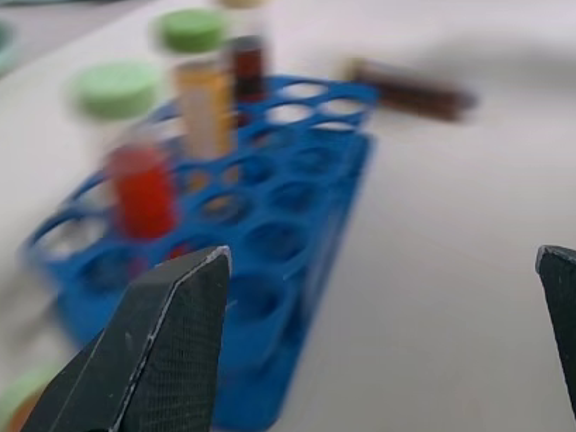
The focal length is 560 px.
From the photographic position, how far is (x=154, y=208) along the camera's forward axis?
0.248 metres

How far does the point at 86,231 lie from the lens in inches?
11.66

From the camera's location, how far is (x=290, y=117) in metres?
0.386

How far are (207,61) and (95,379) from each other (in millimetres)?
226

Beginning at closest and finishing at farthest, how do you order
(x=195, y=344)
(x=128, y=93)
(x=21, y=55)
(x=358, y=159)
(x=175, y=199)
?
1. (x=195, y=344)
2. (x=128, y=93)
3. (x=175, y=199)
4. (x=358, y=159)
5. (x=21, y=55)

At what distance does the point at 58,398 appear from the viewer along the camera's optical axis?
63mm

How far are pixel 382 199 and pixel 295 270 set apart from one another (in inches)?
4.83

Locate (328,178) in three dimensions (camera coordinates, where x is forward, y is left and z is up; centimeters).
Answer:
(28.5, -2.1, 2.0)

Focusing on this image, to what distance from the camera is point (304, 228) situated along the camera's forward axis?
0.837 ft

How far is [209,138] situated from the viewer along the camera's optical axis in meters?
0.295

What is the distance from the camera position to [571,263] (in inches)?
3.41

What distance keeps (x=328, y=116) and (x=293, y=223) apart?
0.104 meters

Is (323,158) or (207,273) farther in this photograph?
(323,158)

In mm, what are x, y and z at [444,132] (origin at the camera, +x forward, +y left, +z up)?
(392, -113, 60)

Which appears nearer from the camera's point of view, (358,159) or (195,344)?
(195,344)

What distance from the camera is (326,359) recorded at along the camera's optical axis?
0.810 feet

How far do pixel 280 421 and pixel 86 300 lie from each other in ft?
0.303

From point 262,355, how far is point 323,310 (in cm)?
7.4

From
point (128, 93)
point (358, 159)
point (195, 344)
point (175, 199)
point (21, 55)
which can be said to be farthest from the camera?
point (21, 55)

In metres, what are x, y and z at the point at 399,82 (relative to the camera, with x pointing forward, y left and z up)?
(0.418, -0.085, 0.102)

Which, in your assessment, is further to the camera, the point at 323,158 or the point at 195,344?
the point at 323,158

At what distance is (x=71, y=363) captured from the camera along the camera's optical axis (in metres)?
0.068
